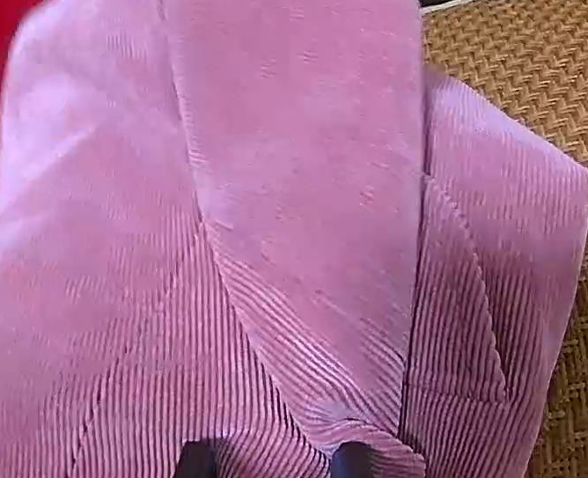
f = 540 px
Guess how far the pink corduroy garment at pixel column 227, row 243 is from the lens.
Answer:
roughly 0.147 m
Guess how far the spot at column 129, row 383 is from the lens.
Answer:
roughly 0.131 m
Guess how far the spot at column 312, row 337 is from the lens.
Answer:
roughly 0.131 m
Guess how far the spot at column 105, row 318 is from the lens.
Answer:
roughly 0.141 m
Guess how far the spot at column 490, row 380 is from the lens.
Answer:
roughly 0.125 m
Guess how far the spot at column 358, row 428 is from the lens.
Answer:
roughly 0.119 m
